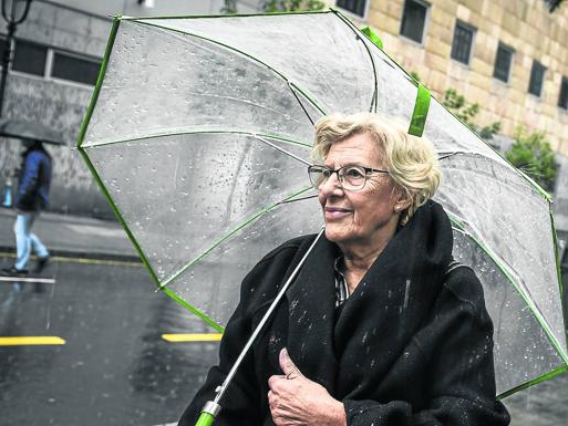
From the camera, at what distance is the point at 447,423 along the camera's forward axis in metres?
1.89

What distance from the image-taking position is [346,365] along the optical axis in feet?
6.53

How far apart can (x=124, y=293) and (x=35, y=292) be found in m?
1.24

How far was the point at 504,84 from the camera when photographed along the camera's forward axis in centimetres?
2624

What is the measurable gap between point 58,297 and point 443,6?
1784 cm

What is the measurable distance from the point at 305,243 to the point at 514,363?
0.86 metres

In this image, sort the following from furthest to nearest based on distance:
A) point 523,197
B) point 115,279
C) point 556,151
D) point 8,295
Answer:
point 556,151 > point 115,279 > point 8,295 > point 523,197

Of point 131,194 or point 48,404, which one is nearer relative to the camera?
point 131,194

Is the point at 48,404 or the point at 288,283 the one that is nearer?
the point at 288,283

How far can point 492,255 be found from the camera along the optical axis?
251 centimetres

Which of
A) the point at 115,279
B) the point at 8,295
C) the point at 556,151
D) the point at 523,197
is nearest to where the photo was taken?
the point at 523,197

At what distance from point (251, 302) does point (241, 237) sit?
0.56m

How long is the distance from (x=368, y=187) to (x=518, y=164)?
0.74 m

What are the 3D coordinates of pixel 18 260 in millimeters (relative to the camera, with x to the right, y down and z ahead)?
(-3610, 647, 9942)

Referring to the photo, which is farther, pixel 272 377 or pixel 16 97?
pixel 16 97

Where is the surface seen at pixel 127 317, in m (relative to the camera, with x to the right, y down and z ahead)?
(-1.80, 1.20, 8.41)

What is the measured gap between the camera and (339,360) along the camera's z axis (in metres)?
2.02

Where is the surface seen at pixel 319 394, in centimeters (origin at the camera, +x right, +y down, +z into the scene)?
(10, 49, 196)

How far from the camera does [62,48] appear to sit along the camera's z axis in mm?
16864

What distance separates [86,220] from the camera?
55.7 feet

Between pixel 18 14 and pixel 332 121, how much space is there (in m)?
15.1

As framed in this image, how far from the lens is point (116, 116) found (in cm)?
259

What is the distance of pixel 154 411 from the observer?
550 centimetres
